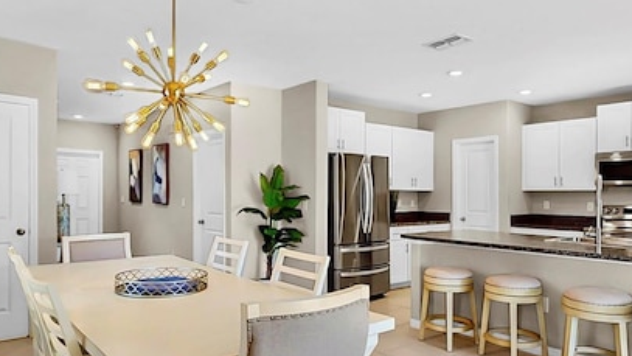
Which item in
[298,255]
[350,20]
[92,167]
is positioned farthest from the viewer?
[92,167]

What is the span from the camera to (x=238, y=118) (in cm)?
536

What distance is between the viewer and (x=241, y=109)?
5.40 meters

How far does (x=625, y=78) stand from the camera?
495cm

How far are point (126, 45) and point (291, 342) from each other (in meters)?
3.49

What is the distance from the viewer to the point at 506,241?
12.3ft

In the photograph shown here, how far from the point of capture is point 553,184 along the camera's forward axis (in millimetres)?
5927

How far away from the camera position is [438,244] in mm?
4332

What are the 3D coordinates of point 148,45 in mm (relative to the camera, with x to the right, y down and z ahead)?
(-1354, -1065, 4082)

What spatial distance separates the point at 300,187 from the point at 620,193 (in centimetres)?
364

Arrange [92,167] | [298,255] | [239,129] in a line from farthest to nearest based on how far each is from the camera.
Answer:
1. [92,167]
2. [239,129]
3. [298,255]

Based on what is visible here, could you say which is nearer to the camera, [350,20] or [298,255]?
[298,255]

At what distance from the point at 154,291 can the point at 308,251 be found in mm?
3017

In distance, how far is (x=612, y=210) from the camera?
5614 mm

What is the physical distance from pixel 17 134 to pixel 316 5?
8.71 ft

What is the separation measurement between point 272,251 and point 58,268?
2530mm

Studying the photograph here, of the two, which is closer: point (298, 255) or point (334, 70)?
point (298, 255)

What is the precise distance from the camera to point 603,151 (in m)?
5.42

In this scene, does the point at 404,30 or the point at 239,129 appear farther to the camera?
the point at 239,129

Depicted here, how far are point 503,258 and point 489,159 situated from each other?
2.81 metres

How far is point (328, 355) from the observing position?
146 cm

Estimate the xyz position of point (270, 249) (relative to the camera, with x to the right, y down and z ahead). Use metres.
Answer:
(-0.48, 0.77, 5.37)

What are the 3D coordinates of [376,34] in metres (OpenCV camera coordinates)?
(0.46, -1.08, 3.78)
